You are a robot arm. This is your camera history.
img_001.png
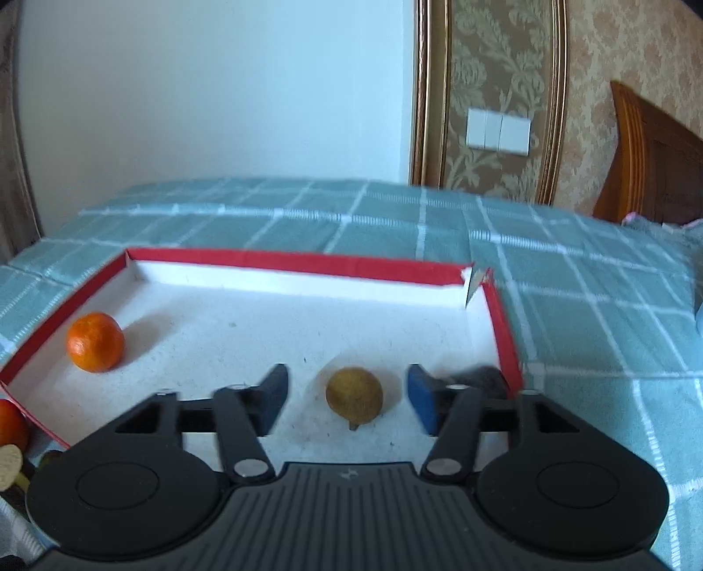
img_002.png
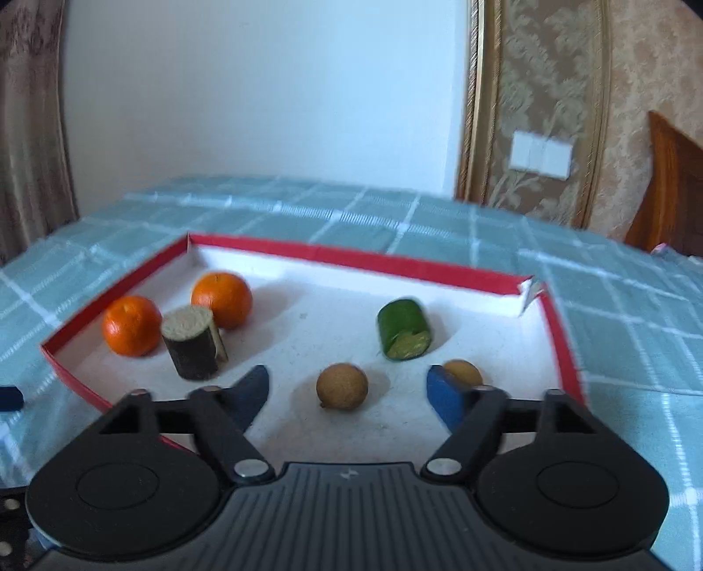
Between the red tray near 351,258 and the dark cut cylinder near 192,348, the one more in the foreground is the dark cut cylinder.
